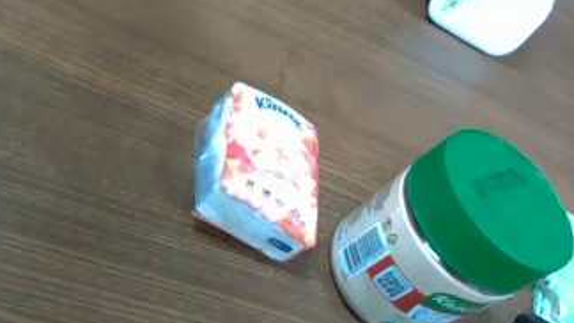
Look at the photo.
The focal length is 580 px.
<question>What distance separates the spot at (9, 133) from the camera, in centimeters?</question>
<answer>23.6</answer>
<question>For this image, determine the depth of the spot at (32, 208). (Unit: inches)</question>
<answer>8.8</answer>
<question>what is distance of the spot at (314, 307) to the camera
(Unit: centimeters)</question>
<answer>27.2</answer>
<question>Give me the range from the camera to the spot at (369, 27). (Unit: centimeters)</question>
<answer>44.6</answer>
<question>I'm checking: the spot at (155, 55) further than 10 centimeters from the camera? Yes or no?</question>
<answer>yes</answer>
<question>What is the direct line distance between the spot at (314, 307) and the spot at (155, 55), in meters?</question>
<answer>0.156</answer>
